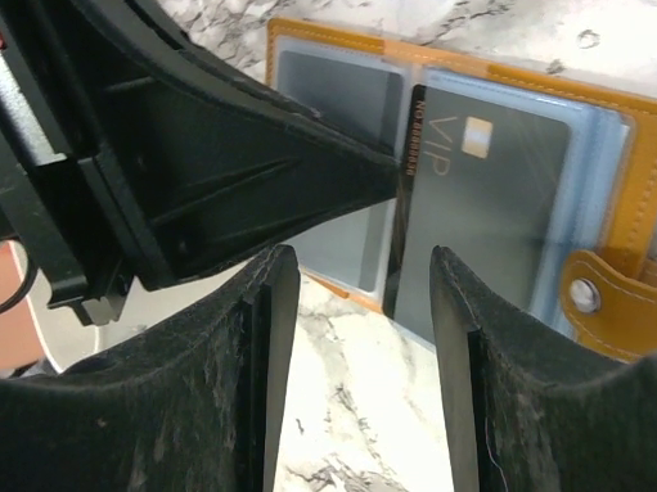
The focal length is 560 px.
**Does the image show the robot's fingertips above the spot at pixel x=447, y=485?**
yes

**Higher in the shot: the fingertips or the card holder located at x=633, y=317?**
the fingertips

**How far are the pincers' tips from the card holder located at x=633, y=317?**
about 7.0 cm

